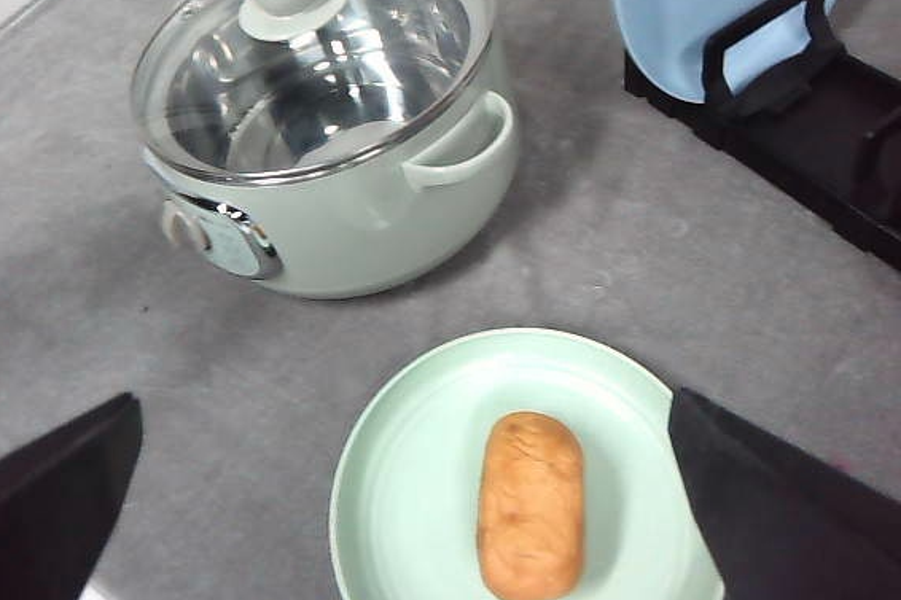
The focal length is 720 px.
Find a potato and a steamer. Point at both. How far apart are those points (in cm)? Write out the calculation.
Potato: pixel (530, 505), depth ~ 33.6 cm
Steamer: pixel (319, 116), depth ~ 57.7 cm
Difference across the image ~ 25.7 cm
Depth difference = 57.7 - 33.6 = 24.1 cm
Total distance = sqrt(difference across the image**2 + depth difference**2) = sqrt(25.7**2 + 24.1**2) = 35.2 cm
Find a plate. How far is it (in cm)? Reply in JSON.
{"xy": [408, 498], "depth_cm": 39.7}
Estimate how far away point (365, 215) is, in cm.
41.4
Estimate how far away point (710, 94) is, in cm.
49.1
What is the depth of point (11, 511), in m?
0.080
